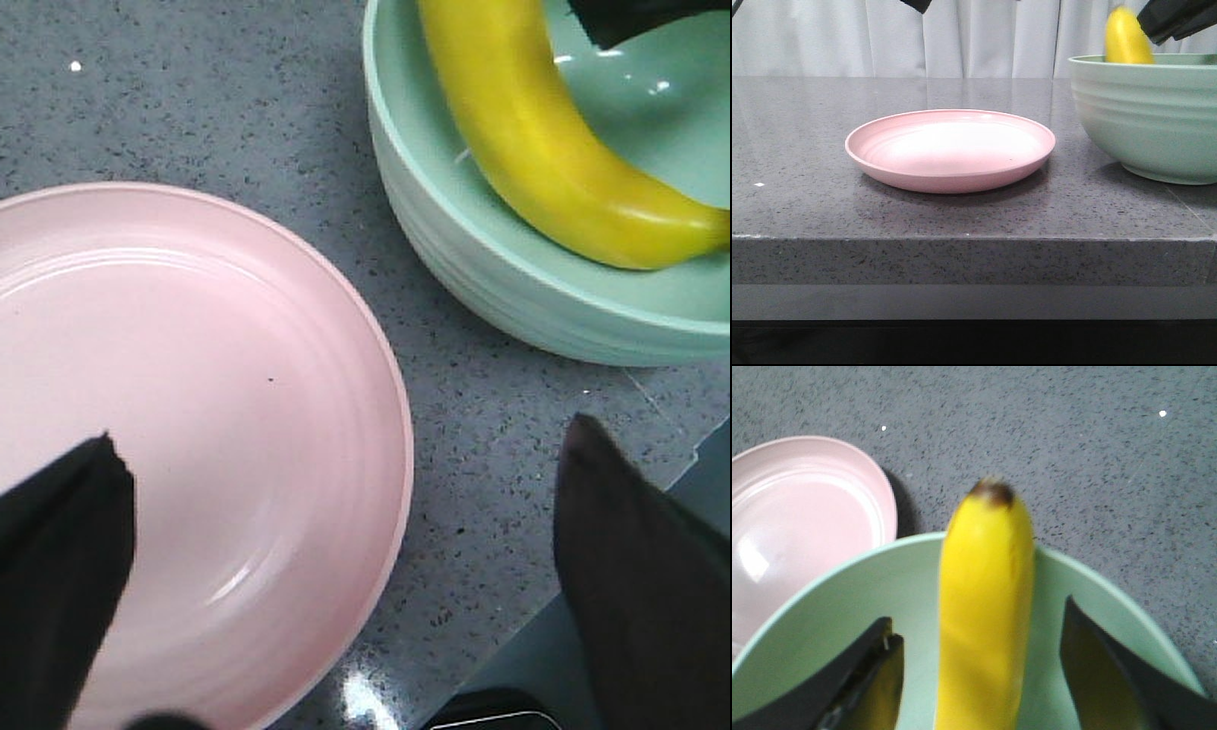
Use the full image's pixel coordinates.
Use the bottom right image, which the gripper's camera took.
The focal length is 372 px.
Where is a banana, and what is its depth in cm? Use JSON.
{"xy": [986, 594], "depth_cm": 13.9}
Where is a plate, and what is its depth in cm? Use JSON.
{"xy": [801, 511], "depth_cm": 31.1}
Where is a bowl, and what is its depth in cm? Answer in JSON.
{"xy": [824, 617], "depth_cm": 18.6}
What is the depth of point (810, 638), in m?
0.186
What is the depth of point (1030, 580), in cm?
15.1
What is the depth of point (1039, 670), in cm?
20.2
